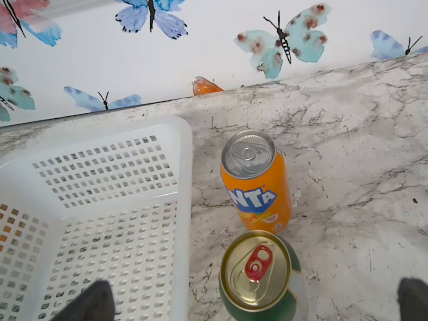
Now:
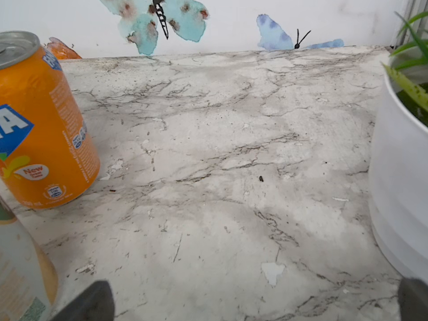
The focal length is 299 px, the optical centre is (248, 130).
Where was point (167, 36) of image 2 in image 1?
[290, 61]
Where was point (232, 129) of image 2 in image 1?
[375, 154]
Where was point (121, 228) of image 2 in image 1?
[323, 246]
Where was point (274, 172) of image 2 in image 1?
[424, 193]
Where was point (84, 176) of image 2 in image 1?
[289, 211]
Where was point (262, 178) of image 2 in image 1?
[415, 200]
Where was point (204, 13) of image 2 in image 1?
[323, 39]
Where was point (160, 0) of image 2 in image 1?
[286, 35]
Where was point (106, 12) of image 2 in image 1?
[240, 51]
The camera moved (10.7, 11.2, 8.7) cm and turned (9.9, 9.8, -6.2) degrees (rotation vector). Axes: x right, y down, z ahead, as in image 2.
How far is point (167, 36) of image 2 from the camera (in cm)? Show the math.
Match in image 1: (290, 61)
Lens distortion: small, but non-square pixels can throw off triangulation
Estimated depth ≈ 43.5 cm
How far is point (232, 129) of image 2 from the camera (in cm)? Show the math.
Match in image 1: (375, 154)
Lens distortion: small
Without the rotation = (375, 154) rotated by (-9.9, -9.8, 6.2) degrees = (315, 215)
Parallax in y = 215 − 129 = 86 px
Pixels from centre = 215 − 130 = 85 px
Depth = (focal length × move down − pixels from centre × move ahead) ÷ parallax = (299 × 11.2 − 85 × 8.7) ÷ 86 = (3348.8 − 739.5) ÷ 86 = 2609.3 ÷ 86 = 30.3 cm
